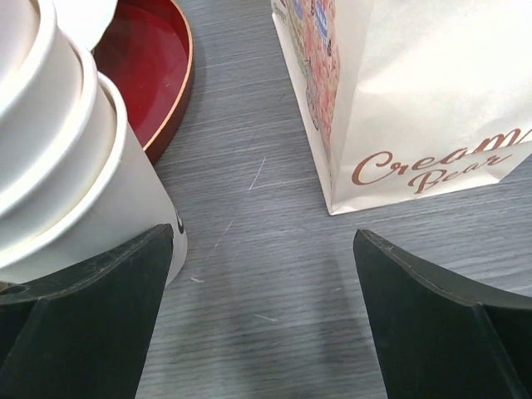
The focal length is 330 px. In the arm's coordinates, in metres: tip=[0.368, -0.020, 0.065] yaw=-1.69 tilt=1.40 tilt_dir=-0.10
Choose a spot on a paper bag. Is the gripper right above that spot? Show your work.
Paper bag: pixel (412, 89)
Where the gripper would land: (271, 272)
Error right in the picture ≈ 0.062 m
Error up in the picture ≈ 0.036 m
Picture right, in the arm's axes = (cos(yaw), sin(yaw)) = (cos(-1.69), sin(-1.69)) = (-0.119, -0.993)
Picture up, in the arm's axes = (-sin(yaw), cos(yaw)) = (0.993, -0.119)
Move = error right * picture right + error up * picture up = 0.062 * (-0.119, -0.993) + 0.036 * (0.993, -0.119) = (0.028, -0.066) m
Target = tip + move = (0.368, -0.020) + (0.028, -0.066) = (0.396, -0.086) m
Distance to move = sqrt(0.028^2 + (-0.066)^2) = 0.072 m
Lined up (within 0.02 m)? 0.072 >= 0.02, so no
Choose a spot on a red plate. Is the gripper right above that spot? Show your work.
Red plate: pixel (143, 51)
Where the gripper would land: (271, 272)
Error right in the picture ≈ -0.118 m
Error up in the picture ≈ 0.205 m
Picture right, in the arm's axes = (cos(yaw), sin(yaw)) = (cos(-1.69), sin(-1.69)) = (-0.119, -0.993)
Picture up, in the arm's axes = (-sin(yaw), cos(yaw)) = (0.993, -0.119)
Move = error right * picture right + error up * picture up = -0.118 * (-0.119, -0.993) + 0.205 * (0.993, -0.119) = (0.218, 0.093) m
Target = tip + move = (0.368, -0.020) + (0.218, 0.093) = (0.586, 0.073) m
Distance to move = sqrt(0.218^2 + 0.093^2) = 0.237 m
Lined up (within 0.02 m)? 0.237 >= 0.02, so no
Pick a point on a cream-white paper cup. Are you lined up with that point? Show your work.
Cream-white paper cup: pixel (128, 201)
Where the gripper would land: (271, 272)
Error right in the picture ≈ -0.044 m
Error up in the picture ≈ 0.000 m
Picture right, in the arm's axes = (cos(yaw), sin(yaw)) = (cos(-1.69), sin(-1.69)) = (-0.119, -0.993)
Picture up, in the arm's axes = (-sin(yaw), cos(yaw)) = (0.993, -0.119)
Move = error right * picture right + error up * picture up = -0.044 * (-0.119, -0.993) + 0.000 * (0.993, -0.119) = (0.005, 0.044) m
Target = tip + move = (0.368, -0.020) + (0.005, 0.044) = (0.373, 0.024) m
Distance to move = sqrt(0.005^2 + 0.044^2) = 0.044 m
Lined up (within 0.02 m)? 0.044 >= 0.02, so no
